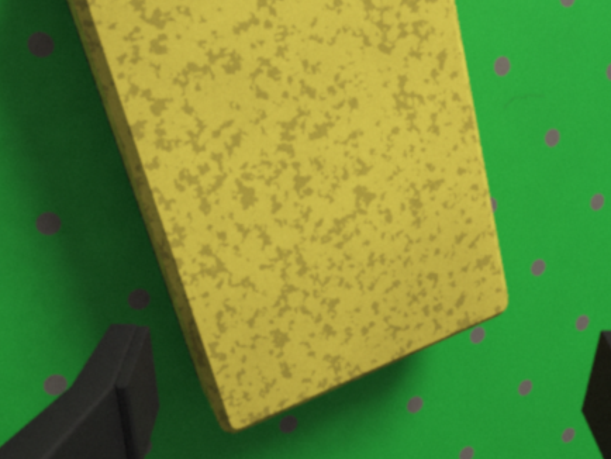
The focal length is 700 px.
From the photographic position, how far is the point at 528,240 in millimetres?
189

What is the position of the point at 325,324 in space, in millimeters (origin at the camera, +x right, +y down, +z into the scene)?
(4, 19, 144)

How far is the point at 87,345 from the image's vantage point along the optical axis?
0.15m

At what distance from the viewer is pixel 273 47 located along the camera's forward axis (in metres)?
0.13

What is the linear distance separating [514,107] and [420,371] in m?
0.07

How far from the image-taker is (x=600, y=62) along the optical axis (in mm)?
184

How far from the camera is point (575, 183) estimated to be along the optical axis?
7.50 inches

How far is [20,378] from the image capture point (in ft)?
0.50

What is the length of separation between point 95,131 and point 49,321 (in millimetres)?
42

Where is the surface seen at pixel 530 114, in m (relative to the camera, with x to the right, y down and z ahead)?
(0.059, -0.030, 0.180)

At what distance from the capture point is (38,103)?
0.459ft

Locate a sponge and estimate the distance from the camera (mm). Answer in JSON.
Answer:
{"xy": [285, 118], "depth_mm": 131}

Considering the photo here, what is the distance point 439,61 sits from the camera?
13.9cm
